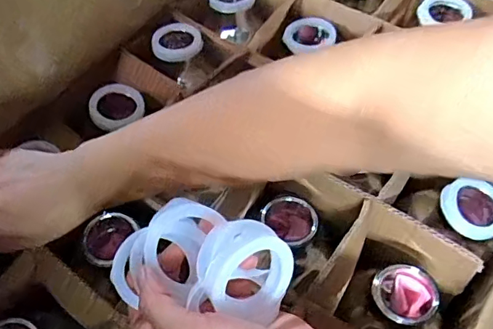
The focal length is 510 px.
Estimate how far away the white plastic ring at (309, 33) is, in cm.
59.5
